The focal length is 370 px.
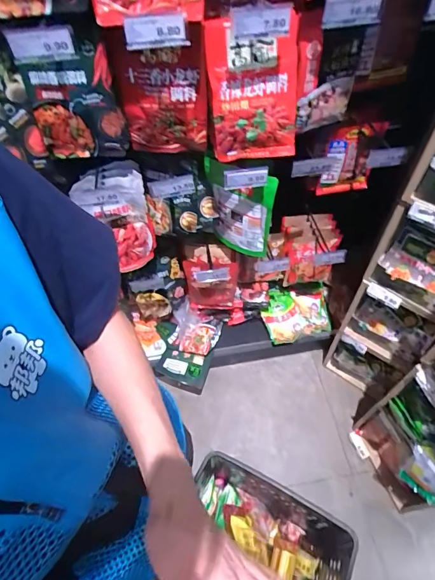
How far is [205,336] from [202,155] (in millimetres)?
710

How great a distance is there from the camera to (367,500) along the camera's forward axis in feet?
4.162

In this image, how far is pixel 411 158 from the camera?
1082 millimetres

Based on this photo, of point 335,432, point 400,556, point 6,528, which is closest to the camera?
point 6,528

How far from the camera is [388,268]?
3.372 feet

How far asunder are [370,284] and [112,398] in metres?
0.879

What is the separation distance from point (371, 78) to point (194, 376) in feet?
3.545

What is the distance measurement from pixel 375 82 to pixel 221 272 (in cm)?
65.6

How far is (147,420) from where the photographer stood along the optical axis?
365 mm

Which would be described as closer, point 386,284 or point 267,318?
point 386,284

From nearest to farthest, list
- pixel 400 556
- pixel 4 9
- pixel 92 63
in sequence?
pixel 4 9, pixel 92 63, pixel 400 556

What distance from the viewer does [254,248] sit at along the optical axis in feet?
3.647

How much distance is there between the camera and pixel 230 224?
109.5cm

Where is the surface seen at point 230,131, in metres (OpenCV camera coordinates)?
(0.028, -0.343, 0.803)

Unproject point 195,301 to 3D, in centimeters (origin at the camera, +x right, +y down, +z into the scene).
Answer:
(-8.4, 4.2, 141.3)

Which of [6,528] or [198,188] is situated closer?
[6,528]

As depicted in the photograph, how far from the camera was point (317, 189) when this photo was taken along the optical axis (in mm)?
1191

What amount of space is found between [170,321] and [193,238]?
17.28 inches

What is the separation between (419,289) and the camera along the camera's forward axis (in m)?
0.955

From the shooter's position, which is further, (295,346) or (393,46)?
(295,346)

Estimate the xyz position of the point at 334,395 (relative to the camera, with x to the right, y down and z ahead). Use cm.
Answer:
(47.3, 42.4, 149.3)

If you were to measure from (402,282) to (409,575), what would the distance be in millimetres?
1008

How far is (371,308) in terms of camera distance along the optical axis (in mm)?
1248
